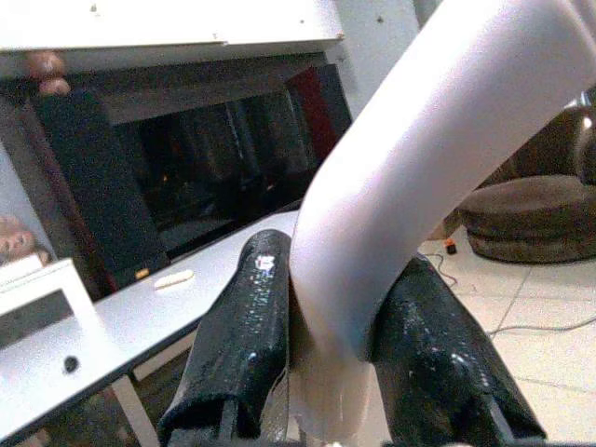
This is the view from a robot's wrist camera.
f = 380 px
Depth of the spot at (367, 310) from the viewer? In cm, please. No need to be exact. 7
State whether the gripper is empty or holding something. Holding something
What distance is there between the spot at (415, 196) and the spot at (309, 265)? In cm, please. No need to be exact. 2
Give the depth of the point at (438, 157) relative to the camera. In cm, please. No need to be exact. 6
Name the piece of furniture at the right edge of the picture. It is a brown padded armchair or sofa.
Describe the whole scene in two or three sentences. A black gripper holds a smooth, pale tube-like object in what looks like a living room. Behind it is a white-topped unit with a dark television and tall speakers on it. A brown padded seat stands on a light tiled floor to the right, with a cable lying nearby.
